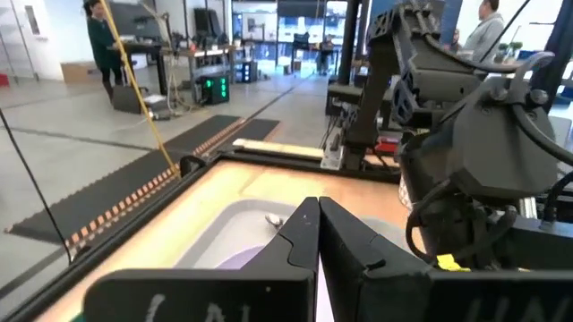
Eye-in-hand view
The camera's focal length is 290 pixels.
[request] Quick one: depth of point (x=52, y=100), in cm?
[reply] roughly 420.3 cm
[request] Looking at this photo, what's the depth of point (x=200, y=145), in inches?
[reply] roughly 116.5 in
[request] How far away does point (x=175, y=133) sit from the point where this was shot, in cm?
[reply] roughly 327.0 cm
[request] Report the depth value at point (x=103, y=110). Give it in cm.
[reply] roughly 398.8 cm
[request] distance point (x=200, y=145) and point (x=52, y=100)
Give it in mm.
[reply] roughly 2952 mm
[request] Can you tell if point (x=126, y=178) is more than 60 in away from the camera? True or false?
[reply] true
